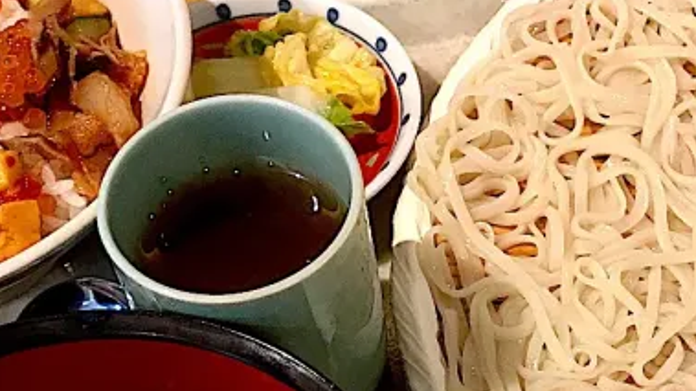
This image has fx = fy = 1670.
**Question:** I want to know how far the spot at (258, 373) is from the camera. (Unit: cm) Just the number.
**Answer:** 37.6

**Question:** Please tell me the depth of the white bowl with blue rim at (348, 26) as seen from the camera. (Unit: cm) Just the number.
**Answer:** 51.1

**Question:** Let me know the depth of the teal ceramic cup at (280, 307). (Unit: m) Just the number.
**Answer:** 0.389

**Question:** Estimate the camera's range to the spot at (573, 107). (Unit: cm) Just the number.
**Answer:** 47.1

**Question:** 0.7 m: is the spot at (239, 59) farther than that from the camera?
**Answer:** No

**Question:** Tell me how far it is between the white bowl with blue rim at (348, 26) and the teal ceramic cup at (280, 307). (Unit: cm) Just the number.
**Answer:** 15.2

